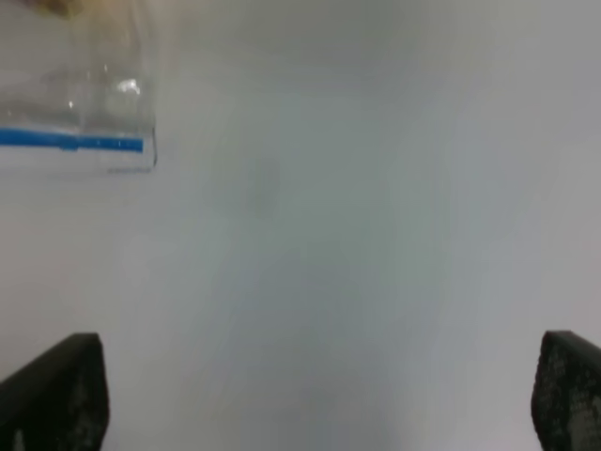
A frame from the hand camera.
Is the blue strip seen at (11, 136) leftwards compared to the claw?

yep

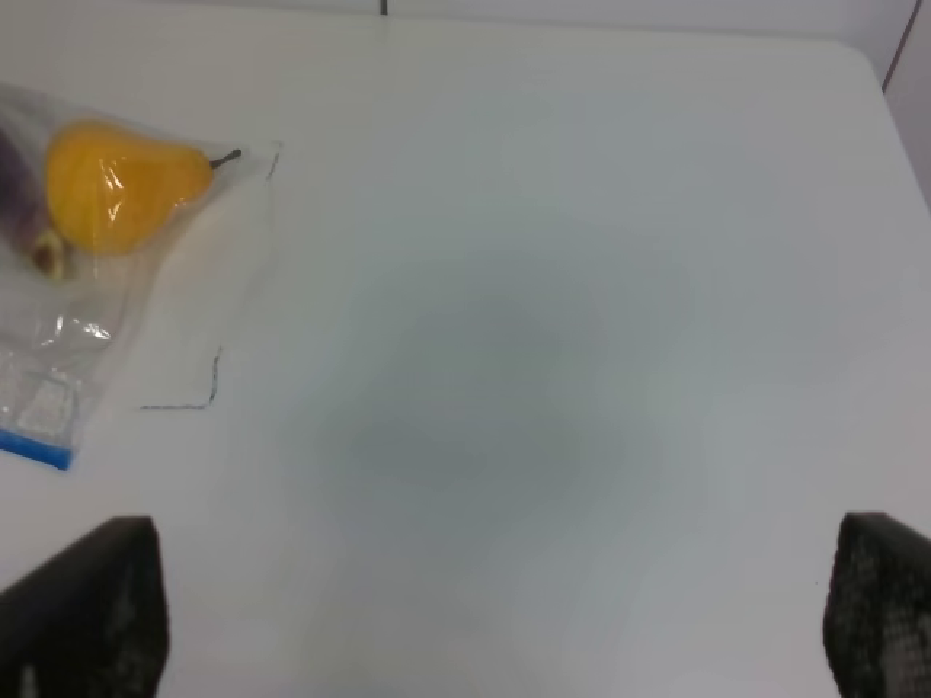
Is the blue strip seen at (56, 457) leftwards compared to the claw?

yep

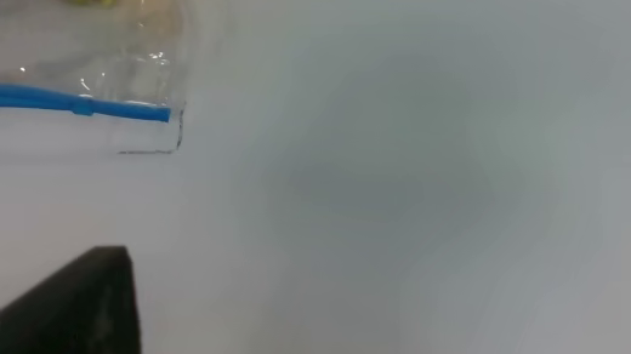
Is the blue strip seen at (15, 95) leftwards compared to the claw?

yep

